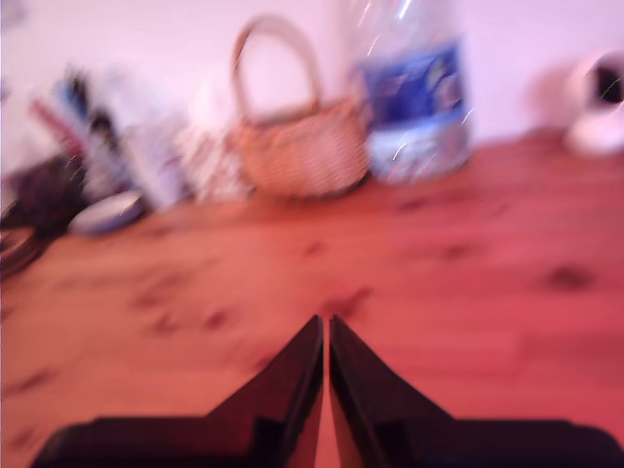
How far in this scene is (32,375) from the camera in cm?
45.0

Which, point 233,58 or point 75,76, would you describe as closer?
point 233,58

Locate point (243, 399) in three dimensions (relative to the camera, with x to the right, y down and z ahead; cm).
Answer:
(-1.4, 3.1, 8.4)

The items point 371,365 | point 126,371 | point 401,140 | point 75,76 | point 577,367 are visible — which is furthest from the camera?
point 75,76

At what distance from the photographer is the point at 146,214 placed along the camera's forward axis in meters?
0.846

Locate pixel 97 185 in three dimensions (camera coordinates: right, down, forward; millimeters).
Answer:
(-462, -106, 924)

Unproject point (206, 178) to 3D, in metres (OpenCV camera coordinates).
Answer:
(-0.206, -0.105, 0.806)

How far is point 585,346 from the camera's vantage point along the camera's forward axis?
30.2cm

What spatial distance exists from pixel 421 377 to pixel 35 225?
0.968 metres

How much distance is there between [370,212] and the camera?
59.2 centimetres

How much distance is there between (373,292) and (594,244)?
20.4 cm

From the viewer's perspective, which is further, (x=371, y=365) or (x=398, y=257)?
(x=398, y=257)

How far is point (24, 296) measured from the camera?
64.3 centimetres

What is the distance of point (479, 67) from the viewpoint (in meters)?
0.672

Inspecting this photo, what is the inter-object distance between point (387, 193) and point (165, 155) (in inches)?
17.17

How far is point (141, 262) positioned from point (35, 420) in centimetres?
28.5

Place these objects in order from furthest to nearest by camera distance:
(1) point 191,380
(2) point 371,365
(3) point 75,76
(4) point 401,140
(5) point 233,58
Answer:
(3) point 75,76 > (5) point 233,58 > (4) point 401,140 > (1) point 191,380 > (2) point 371,365

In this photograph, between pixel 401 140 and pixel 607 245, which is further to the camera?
pixel 401 140

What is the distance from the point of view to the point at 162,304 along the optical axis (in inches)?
20.14

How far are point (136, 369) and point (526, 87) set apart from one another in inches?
25.49

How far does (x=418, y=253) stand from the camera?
0.467m

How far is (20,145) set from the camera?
1.033 metres

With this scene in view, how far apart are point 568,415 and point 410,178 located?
0.441 m
